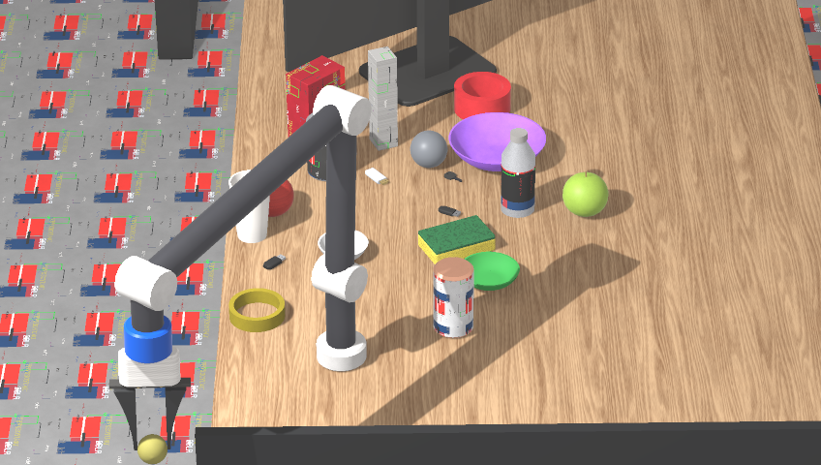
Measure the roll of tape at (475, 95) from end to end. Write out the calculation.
Actual size ≈ 10.2 cm
Edge pixels: (454, 95), (510, 95)
Size in the image = 510 - 454 = 56 px
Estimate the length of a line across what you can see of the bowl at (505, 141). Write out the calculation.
Actual size ≈ 17.1 cm
Edge pixels: (449, 141), (545, 141)
Size in the image = 545 - 449 = 96 px
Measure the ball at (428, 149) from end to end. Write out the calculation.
Actual size ≈ 6.3 cm
Edge pixels: (428, 131), (428, 167)
Size in the image = 167 - 131 = 36 px
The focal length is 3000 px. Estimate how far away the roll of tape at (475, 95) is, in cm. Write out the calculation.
Depth = focal length · actual size / size in the image = 3000 · 10.2 / 56 = 546.4 cm
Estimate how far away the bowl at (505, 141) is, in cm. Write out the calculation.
Depth = focal length · actual size / size in the image = 3000 · 17.1 / 96 = 534.4 cm
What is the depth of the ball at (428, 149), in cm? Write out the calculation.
Depth = focal length · actual size / size in the image = 3000 · 6.3 / 36 = 525.0 cm
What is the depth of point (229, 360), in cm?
487.3
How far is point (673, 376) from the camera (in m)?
4.829
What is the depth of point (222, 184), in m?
6.414
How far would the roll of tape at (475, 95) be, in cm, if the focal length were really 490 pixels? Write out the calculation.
Depth = focal length · actual size / size in the image = 490 · 10.2 / 56 = 89.2 cm
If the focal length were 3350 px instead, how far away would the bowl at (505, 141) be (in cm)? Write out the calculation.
Depth = focal length · actual size / size in the image = 3350 · 17.1 / 96 = 596.7 cm
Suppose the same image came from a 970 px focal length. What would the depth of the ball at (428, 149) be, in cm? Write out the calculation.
Depth = focal length · actual size / size in the image = 970 · 6.3 / 36 = 169.8 cm
